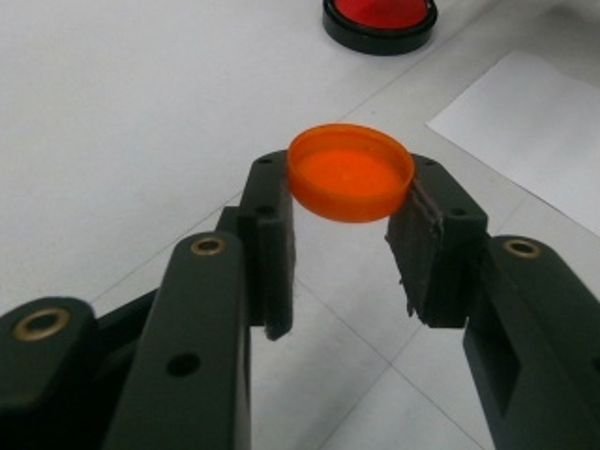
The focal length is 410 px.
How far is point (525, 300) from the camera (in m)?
0.065
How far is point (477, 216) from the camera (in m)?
0.084
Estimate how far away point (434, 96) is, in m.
0.219
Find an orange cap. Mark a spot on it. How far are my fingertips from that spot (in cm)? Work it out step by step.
Where the fingertips would meet: at (333, 207), depth ≈ 10.8 cm
Orange cap: at (351, 173), depth ≈ 10.7 cm
Forward = object depth − fingertip depth = 10.7 − 10.8 = -0.1 cm
Right of the fingertips ≈ 0.5 cm
Down from the fingertips ≈ -0.9 cm
Total distance = √(forward² + right² + down²) = √((-0.1)² + 0.5² + (-0.9)²) = 1.0 cm
